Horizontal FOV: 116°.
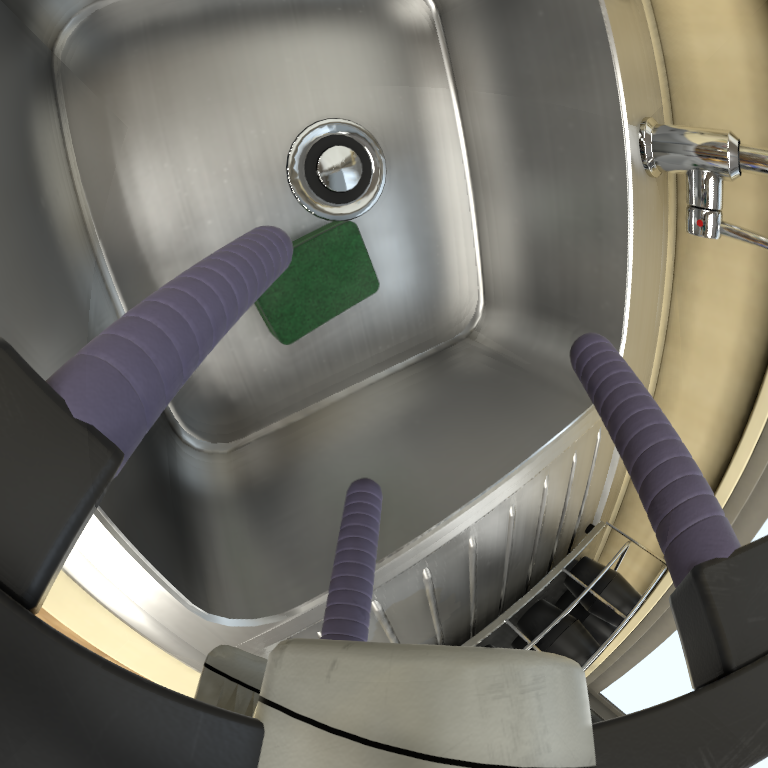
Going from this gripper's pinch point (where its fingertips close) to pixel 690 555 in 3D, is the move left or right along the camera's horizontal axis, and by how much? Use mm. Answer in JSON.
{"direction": "right", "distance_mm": 50}

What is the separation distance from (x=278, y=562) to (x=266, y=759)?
0.725 ft

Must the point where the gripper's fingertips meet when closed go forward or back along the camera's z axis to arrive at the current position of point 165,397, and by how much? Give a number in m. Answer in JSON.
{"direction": "back", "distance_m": 0.088}

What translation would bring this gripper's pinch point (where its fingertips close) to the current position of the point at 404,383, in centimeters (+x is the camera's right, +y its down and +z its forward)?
(1.0, 0.4, 22.6)

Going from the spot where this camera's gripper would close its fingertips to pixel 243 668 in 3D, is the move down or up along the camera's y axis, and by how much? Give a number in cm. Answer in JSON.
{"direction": "down", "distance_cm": 5.1}

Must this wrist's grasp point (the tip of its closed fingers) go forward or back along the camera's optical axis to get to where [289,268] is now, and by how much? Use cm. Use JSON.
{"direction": "forward", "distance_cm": 11.9}

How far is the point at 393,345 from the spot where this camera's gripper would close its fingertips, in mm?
236

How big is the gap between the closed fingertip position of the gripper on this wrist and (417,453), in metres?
0.159

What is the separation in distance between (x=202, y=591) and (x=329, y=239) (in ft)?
0.819

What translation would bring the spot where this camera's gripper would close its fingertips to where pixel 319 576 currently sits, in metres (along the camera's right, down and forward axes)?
(-0.050, 0.124, 0.071)

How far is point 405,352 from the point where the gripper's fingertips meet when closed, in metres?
0.246

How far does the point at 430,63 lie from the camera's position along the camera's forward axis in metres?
0.271

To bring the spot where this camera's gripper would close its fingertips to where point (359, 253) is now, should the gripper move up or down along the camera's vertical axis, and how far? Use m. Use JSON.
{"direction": "up", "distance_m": 0.097}

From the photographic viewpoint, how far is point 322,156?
0.864 ft

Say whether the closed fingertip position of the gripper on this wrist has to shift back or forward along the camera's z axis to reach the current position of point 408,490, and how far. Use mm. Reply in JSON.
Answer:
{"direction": "forward", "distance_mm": 119}

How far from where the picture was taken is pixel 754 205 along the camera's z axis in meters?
0.204

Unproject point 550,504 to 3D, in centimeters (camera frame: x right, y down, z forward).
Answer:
(16.4, 11.9, 33.7)

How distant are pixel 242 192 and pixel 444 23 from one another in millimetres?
269

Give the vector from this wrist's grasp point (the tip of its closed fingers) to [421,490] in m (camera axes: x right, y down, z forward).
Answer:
(0.016, 0.079, 0.117)

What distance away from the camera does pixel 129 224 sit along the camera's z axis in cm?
21.1
